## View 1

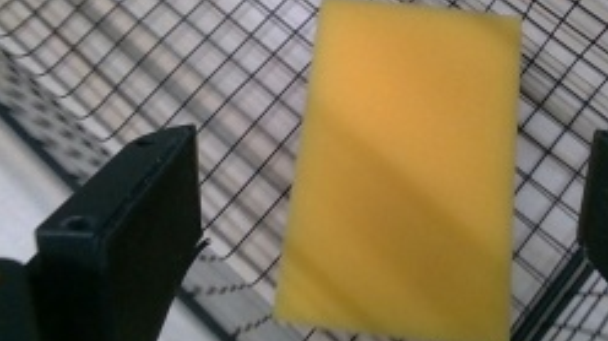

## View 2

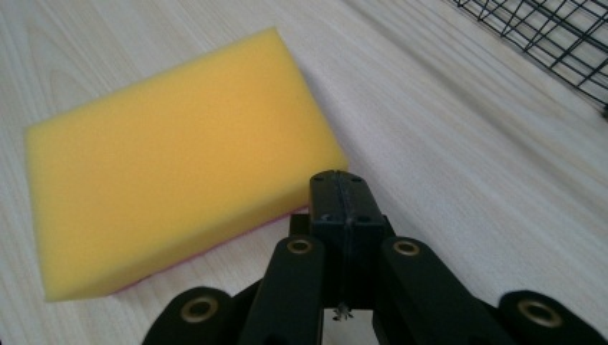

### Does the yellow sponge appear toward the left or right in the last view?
Left

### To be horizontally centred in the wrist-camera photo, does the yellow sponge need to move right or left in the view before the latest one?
Left

